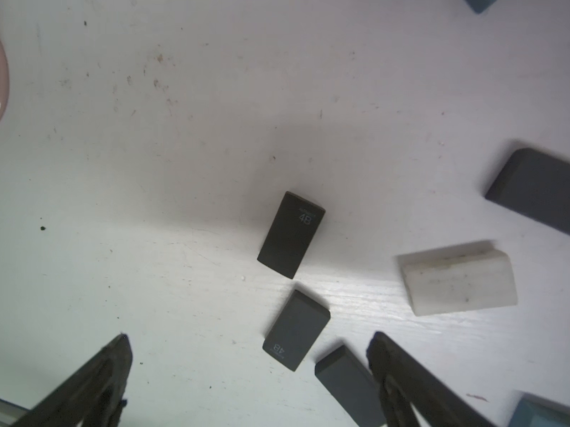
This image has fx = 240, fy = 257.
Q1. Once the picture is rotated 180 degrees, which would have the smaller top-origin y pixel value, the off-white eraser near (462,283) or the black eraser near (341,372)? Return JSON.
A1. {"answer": "the black eraser"}

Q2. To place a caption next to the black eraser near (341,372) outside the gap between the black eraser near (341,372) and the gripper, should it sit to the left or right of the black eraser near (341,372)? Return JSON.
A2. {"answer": "right"}

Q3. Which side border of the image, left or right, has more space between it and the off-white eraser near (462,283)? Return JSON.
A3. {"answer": "left"}

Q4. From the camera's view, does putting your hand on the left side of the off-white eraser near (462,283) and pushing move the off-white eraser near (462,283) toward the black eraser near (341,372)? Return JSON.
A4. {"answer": "no"}

